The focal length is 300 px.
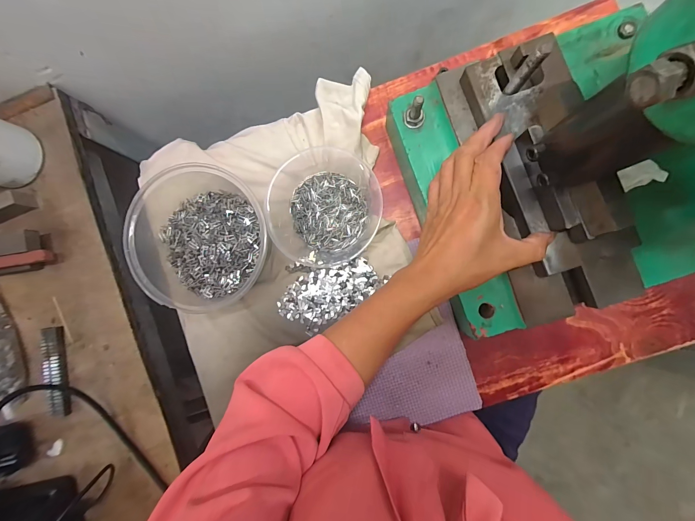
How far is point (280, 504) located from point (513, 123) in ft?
1.150

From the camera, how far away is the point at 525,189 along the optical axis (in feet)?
0.845

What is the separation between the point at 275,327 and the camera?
13.61 inches

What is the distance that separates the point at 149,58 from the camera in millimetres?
413

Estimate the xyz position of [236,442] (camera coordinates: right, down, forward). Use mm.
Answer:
(-85, 140, 228)

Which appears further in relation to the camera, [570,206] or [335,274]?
[335,274]

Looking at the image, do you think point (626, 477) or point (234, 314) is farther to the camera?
point (626, 477)

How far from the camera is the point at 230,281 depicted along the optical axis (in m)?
0.300

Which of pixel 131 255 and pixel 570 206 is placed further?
pixel 131 255

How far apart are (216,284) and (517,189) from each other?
11.77 inches

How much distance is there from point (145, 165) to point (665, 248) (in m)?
0.577

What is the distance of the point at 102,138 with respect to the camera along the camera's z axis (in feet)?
1.238

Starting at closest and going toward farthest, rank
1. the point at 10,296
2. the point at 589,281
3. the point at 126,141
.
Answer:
1. the point at 589,281
2. the point at 10,296
3. the point at 126,141

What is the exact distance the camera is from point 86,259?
13.04 inches

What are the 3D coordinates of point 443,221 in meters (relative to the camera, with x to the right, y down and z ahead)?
(0.081, -0.033, 0.248)

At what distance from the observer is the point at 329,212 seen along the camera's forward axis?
0.333 meters

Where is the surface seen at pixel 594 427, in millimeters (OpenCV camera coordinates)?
(838, 565, 1005)

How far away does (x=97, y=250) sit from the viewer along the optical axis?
0.327m

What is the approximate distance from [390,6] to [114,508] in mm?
694

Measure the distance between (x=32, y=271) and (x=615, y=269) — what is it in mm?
584

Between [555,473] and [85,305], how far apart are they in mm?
1365

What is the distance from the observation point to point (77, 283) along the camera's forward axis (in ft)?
1.094

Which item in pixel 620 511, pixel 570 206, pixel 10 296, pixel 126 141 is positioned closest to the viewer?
pixel 570 206
